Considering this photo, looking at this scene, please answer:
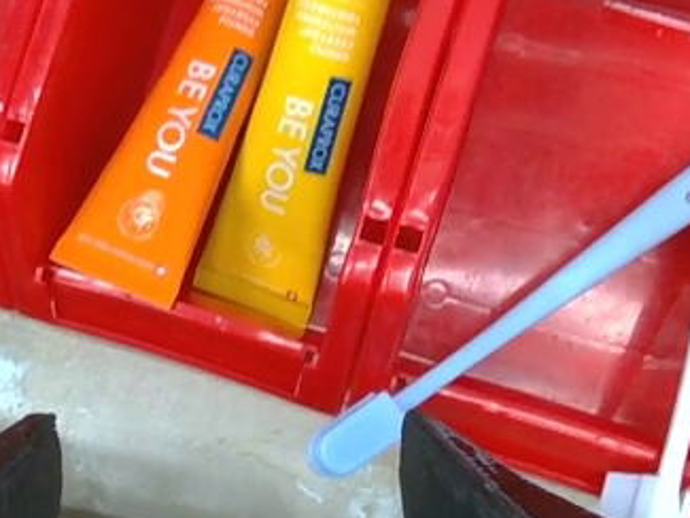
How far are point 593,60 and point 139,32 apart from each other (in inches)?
6.32

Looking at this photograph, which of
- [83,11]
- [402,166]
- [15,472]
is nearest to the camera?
[15,472]

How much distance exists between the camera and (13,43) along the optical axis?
0.812 feet

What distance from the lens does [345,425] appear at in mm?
235

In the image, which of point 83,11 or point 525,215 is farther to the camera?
point 525,215

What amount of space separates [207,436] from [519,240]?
0.437 feet

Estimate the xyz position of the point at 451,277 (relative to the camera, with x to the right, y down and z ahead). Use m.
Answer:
(0.037, 0.007, 0.305)

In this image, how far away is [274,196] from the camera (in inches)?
11.30

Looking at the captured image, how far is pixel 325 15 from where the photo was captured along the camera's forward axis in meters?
0.266

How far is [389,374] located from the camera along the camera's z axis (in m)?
0.258

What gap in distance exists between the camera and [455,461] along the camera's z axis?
4.59 inches

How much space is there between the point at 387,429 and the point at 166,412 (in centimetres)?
10.3

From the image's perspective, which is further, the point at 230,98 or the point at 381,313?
the point at 230,98

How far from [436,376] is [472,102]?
0.080 meters

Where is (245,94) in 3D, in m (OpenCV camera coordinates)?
(-0.034, -0.055, 0.283)

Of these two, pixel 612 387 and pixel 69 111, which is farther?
pixel 612 387

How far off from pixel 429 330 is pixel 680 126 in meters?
0.110

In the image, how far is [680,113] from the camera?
308 millimetres

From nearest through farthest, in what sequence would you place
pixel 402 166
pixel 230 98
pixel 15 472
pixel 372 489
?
pixel 15 472 < pixel 402 166 < pixel 230 98 < pixel 372 489

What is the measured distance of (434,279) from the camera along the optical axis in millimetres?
305

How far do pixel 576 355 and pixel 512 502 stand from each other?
20.7cm

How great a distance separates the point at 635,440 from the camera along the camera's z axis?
260mm

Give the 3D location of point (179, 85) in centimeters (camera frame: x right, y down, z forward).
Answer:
(-5.5, -5.7, 27.9)
